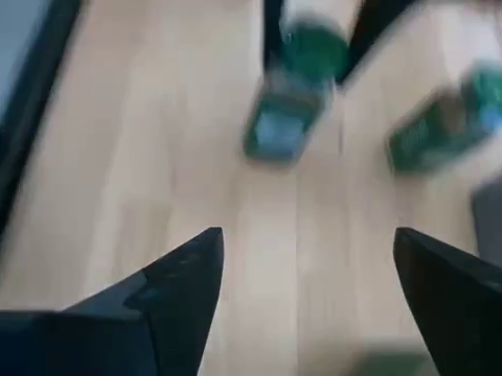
Q: As seen in the frame, should the green-lidded jar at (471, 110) be carried up or down to reach the green lid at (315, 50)?
A: up
Q: To reach the green-lidded jar, does the green lid need to go left or right, judging by the image?
A: right
Q: Say the robot moves its gripper 0.06 metres forward in the direction it's pointing. Would the fingertips end up past where they'd be level with the green lid? Answer yes or no.
A: No.
